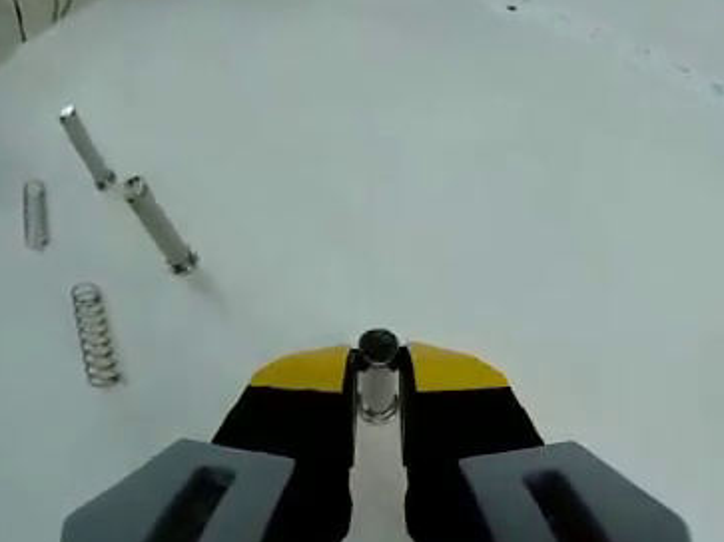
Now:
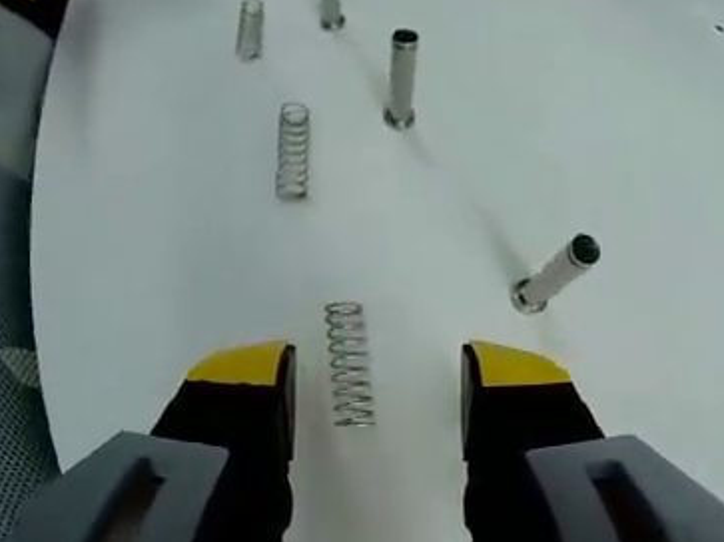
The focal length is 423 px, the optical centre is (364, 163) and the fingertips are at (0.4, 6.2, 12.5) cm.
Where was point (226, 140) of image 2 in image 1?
[39, 339]
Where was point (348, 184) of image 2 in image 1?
[151, 351]
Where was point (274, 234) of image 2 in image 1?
[102, 422]
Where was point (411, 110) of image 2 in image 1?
[188, 251]
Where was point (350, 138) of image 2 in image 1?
[143, 300]
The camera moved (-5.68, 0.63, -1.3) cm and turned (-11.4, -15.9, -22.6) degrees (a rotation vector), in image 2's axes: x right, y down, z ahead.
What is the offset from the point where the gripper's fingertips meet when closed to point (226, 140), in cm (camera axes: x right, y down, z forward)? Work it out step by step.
Same point in image 1: (39, 339)
Lens distortion: too large to triangulate
Depth ≈ 21.8 cm
Right of the camera ≈ -7.4 cm
Down from the camera ≈ -1.2 cm
Offset = (right, down, depth) − fingertips = (-7.4, -1.2, 21.8) − (0.4, 6.2, 12.5) = (-7.8, -7.4, 9.3) cm
Would the fingertips close on that exact spot? no
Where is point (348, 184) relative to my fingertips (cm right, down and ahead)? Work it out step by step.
Same point in image 1: (151, 351)
Lens distortion: too large to triangulate
Depth ≈ 20.2 cm
Right of the camera = (x − centre x) × depth / focal length = (348 − 364) × 20.2 / 423 = -0.8 cm
Down from the camera = (y − centre y) × depth / focal length = (184 − 163) × 20.2 / 423 = 1.0 cm
Offset = (right, down, depth) − fingertips = (-0.8, 1.0, 20.2) − (0.4, 6.2, 12.5) = (-1.2, -5.2, 7.7) cm
Would the fingertips close on that exact spot? no
